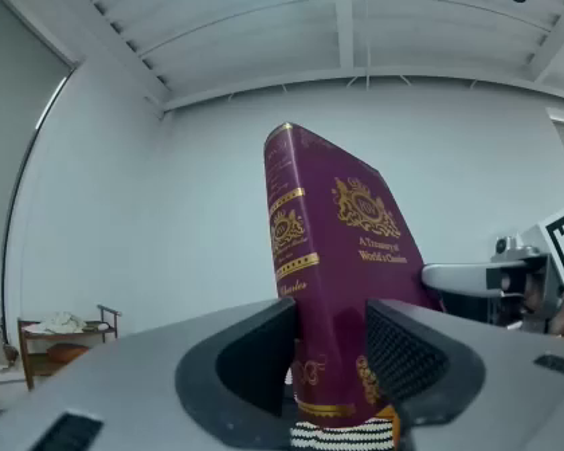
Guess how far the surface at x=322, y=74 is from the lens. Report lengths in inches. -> 51
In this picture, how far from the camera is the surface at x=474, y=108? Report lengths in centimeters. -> 99
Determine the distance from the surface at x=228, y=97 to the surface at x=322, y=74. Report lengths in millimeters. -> 909
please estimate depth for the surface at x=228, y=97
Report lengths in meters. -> 1.70
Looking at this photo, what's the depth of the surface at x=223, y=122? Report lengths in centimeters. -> 166
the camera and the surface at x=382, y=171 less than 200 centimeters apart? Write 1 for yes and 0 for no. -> 1
